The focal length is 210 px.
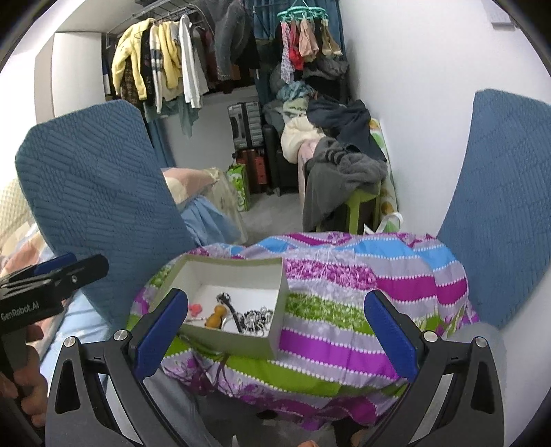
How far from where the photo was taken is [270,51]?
4.158ft

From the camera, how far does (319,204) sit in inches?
37.16

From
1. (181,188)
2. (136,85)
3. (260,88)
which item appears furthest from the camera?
(260,88)

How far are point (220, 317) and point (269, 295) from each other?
12.4 centimetres

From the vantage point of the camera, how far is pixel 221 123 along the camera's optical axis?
2.10m

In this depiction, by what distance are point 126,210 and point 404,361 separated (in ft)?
1.58

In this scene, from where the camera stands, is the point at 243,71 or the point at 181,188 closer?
the point at 181,188

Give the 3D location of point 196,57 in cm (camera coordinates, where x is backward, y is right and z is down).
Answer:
(-107.8, -56.3, -124.5)

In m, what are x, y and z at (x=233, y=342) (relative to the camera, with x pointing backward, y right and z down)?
(-0.313, -0.068, 0.190)

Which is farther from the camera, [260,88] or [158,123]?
[158,123]

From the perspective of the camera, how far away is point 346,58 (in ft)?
4.15

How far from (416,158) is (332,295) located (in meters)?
0.67

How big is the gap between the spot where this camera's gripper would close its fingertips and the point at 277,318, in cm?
24.2

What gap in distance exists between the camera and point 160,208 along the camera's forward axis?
0.47 m

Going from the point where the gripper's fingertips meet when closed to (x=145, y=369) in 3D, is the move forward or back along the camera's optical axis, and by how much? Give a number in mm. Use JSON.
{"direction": "back", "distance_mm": 71}

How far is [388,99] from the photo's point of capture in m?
0.80

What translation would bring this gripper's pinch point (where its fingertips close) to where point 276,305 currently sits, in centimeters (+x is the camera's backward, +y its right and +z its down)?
(-20.2, 0.2, 8.9)

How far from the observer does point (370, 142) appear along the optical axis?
3.203ft

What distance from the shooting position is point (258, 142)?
1.67 metres

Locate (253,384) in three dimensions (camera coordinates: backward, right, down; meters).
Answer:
(-0.302, -0.036, 0.277)

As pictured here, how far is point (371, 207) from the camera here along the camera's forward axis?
3.079 ft

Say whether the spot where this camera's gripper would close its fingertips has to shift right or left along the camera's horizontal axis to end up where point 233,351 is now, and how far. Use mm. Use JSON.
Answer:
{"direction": "left", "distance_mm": 76}

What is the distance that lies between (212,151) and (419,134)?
221.0cm

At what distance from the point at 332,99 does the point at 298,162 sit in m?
0.49

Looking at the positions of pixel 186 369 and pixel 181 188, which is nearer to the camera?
pixel 186 369

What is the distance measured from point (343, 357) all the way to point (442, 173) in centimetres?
62.2

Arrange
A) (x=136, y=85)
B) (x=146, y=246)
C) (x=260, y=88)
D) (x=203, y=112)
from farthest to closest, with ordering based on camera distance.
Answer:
(x=203, y=112) → (x=260, y=88) → (x=136, y=85) → (x=146, y=246)
